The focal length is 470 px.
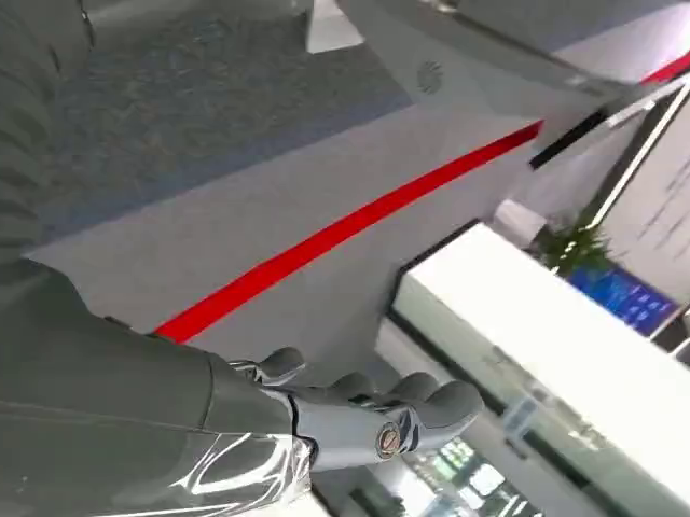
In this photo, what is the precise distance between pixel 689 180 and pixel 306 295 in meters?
6.04

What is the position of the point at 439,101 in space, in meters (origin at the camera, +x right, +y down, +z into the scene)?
(0.283, -0.469, 1.388)

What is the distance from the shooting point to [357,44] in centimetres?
184.4

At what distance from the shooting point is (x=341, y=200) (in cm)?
239.7

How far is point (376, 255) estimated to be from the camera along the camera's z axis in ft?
9.78

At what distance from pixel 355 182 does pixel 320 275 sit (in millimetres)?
566

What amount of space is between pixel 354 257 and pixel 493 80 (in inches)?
66.36

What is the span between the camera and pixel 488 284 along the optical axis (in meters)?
3.50

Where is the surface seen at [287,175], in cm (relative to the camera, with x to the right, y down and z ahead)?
(-24.5, -35.8, 201.0)

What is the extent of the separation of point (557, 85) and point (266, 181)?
3.947 feet

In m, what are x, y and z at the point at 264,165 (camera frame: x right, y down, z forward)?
(-0.320, -0.374, 1.886)

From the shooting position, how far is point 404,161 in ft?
8.47

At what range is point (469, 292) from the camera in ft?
11.25

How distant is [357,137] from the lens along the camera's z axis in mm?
2173

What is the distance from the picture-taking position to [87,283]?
166.1 cm

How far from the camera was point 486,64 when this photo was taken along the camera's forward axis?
118.9 cm

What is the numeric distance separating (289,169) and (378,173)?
0.65m

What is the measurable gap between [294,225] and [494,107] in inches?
48.54
